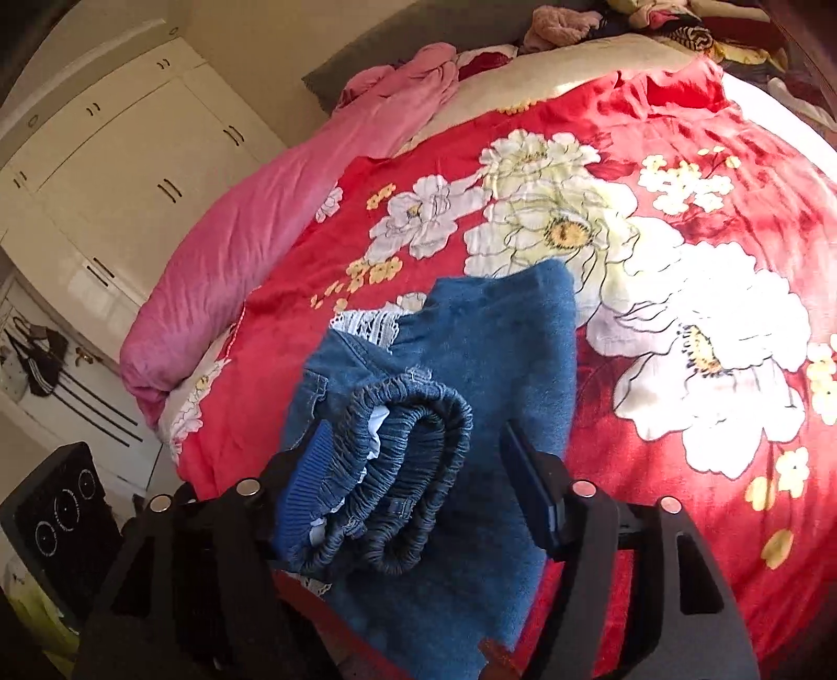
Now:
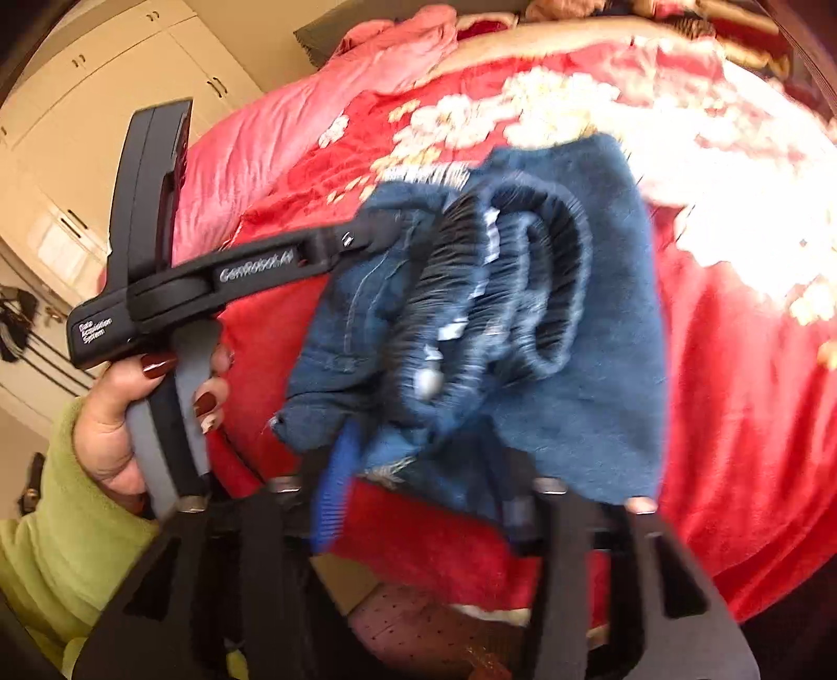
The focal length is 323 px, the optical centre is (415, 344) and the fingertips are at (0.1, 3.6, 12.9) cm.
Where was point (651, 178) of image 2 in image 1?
[604, 315]
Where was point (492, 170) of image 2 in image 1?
[423, 320]
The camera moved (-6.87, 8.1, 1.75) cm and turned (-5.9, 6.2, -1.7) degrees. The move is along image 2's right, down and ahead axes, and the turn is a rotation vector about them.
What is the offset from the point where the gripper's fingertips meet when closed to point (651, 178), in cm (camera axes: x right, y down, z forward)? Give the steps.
In image 1: (604, 315)
Lens distortion: too large to triangulate
Depth: about 15.7 cm
Right of the camera: about 16.5 cm
Down from the camera: about -11.6 cm
Offset = (right, down, depth) - fingertips = (16.5, -11.6, 15.7) - (0.1, 3.6, 12.9) = (16.4, -15.2, 2.8) cm
Between the fingers? no
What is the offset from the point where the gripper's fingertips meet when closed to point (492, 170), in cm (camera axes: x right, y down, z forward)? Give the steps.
In image 1: (423, 320)
Lens distortion: too large to triangulate
Depth: about 18.8 cm
Right of the camera: about 5.1 cm
Down from the camera: about -11.6 cm
Offset = (right, down, depth) - fingertips = (5.1, -11.6, 18.8) - (0.1, 3.6, 12.9) = (5.0, -15.2, 5.9) cm
Between the fingers? no
